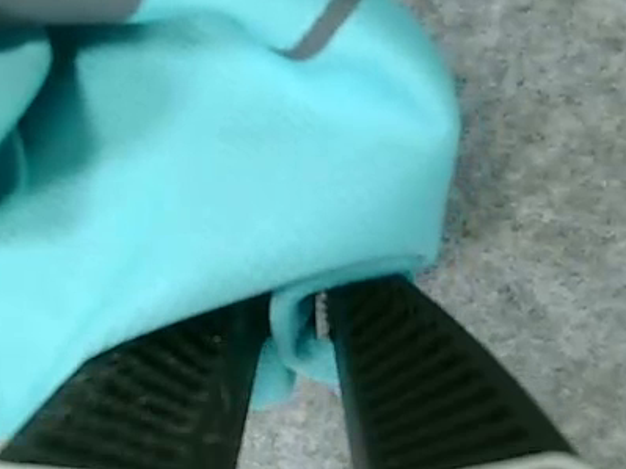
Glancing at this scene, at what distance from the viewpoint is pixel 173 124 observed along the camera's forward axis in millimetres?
120

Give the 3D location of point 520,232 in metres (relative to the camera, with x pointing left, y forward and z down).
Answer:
(-0.045, 0.154, 0.000)

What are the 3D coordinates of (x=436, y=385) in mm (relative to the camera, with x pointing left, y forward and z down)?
(-17, 97, 20)

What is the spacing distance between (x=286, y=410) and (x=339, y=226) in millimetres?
81

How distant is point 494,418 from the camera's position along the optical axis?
0.300ft

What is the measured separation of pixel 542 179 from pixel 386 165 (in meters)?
0.047

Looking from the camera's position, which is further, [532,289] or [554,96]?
[532,289]

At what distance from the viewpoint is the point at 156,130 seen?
0.398 feet

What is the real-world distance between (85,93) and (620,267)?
0.380 ft

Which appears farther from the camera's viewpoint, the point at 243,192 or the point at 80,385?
the point at 243,192

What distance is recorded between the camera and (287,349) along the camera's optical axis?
133 millimetres

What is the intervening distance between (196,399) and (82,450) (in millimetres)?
15

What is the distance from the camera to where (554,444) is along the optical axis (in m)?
0.086

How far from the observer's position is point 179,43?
0.117 metres

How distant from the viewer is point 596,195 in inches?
5.80

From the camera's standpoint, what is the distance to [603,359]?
6.67 inches

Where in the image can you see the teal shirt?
(138,199)

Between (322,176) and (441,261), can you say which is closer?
(322,176)
